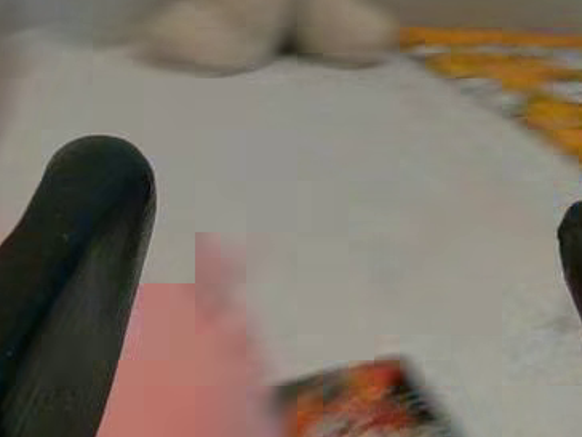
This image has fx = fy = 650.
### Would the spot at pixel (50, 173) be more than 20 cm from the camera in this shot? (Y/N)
N

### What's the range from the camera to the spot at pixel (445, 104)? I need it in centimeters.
~106.0 cm

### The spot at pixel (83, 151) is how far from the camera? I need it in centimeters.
~9.9 cm

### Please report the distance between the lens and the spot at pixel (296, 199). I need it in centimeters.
~74.2 cm

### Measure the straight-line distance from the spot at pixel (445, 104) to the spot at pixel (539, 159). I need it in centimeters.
~20.9 cm

